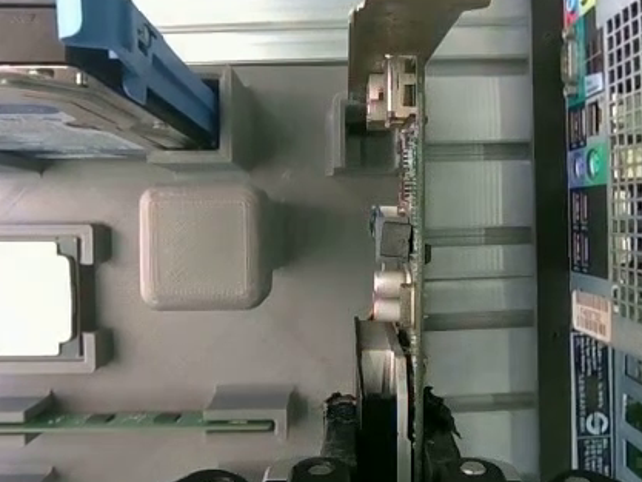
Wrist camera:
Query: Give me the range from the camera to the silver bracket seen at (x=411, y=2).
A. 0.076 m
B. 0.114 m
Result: B
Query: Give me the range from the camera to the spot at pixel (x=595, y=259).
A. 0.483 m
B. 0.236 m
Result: B
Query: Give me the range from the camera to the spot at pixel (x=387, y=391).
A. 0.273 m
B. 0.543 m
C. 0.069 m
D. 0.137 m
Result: D
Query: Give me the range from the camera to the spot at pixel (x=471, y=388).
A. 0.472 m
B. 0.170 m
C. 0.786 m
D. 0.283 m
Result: D
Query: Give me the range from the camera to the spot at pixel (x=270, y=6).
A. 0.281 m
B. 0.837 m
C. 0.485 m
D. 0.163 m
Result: A
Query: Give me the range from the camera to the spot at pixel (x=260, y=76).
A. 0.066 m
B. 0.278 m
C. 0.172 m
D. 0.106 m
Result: B
